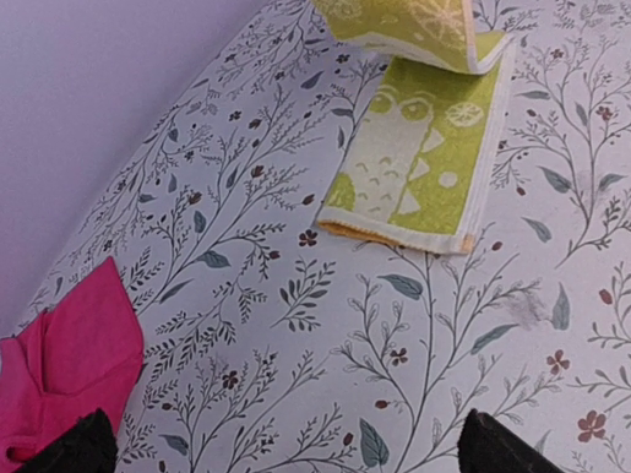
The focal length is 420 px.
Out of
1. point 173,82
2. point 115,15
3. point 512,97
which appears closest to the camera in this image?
point 512,97

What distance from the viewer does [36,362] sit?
36.7 cm

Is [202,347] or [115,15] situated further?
[115,15]

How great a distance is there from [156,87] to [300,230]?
1.177ft

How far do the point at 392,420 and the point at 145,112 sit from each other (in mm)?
510

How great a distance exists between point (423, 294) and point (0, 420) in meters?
0.395

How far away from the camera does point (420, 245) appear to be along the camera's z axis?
0.285 meters

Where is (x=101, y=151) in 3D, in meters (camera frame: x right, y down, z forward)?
(-0.290, -0.116, 0.508)

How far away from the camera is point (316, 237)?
1.105 ft

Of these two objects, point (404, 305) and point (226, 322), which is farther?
point (226, 322)

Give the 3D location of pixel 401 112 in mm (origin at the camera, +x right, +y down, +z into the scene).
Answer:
(78, -111, 359)

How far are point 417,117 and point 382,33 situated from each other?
0.093 meters

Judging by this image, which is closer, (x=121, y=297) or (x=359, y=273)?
(x=359, y=273)

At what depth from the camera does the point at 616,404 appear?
19.1 cm

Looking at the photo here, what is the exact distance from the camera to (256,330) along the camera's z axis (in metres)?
0.314

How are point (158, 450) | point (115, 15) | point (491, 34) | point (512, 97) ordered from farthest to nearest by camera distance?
1. point (115, 15)
2. point (491, 34)
3. point (512, 97)
4. point (158, 450)

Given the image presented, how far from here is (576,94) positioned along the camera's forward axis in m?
0.305

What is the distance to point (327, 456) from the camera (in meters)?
0.245

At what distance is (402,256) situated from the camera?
0.299 meters

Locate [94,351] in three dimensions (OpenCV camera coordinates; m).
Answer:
(-0.215, 0.114, 0.361)

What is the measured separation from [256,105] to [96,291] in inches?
10.87

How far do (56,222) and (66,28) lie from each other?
0.255m

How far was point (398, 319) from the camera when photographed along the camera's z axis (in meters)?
0.276
